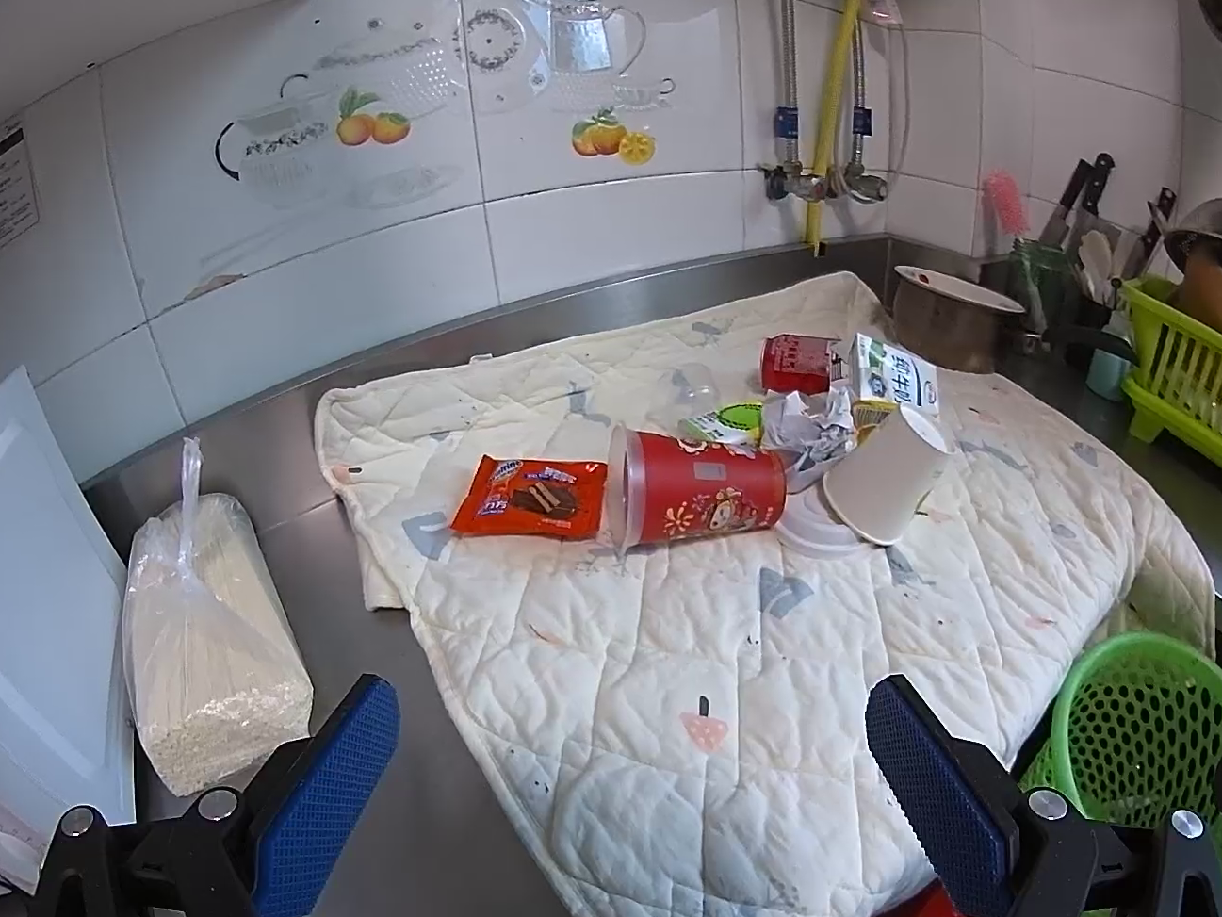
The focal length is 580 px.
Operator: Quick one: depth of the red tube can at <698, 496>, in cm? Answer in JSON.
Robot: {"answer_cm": 37.4}
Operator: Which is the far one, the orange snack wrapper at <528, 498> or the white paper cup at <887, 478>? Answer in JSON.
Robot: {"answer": "orange snack wrapper"}
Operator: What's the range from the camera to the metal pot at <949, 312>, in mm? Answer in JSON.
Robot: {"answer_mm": 599}
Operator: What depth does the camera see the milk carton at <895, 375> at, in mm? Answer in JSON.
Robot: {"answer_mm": 471}
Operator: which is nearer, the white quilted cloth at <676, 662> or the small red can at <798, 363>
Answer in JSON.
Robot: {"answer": "white quilted cloth"}
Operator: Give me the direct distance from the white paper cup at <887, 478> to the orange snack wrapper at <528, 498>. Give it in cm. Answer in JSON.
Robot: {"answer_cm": 25.7}
